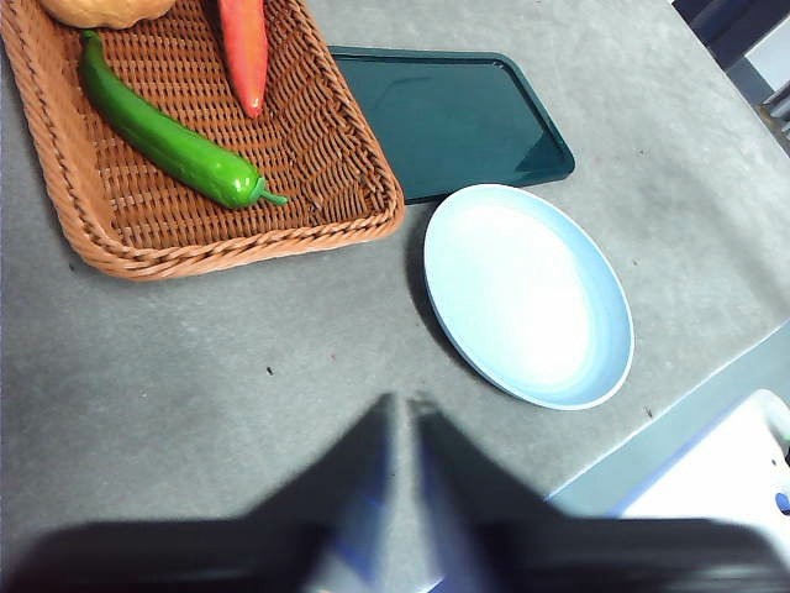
Depth-wise, along the approach, the wicker basket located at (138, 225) lies in front of the fingers by 209 millimetres.
The Euclidean distance from the gripper fingertips to the dark tray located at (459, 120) is 449 millimetres.
From the end effector fingertips to the pale blue plate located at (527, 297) it is 351 millimetres.
The pepper located at (212, 169) lies roughly 253 millimetres from the fingertips.
